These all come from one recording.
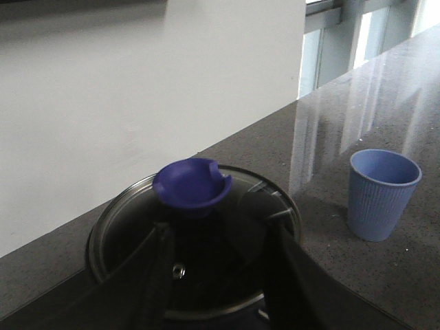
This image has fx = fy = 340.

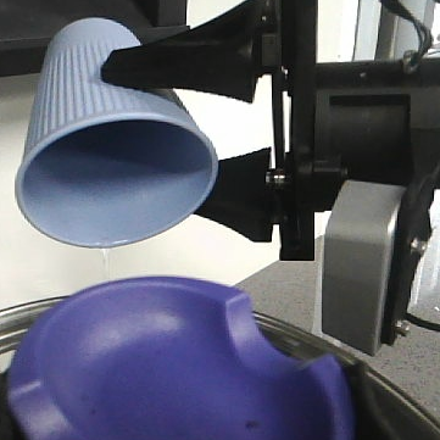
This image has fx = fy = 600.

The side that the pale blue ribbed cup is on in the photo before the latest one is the right.
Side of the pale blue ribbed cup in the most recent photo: left.
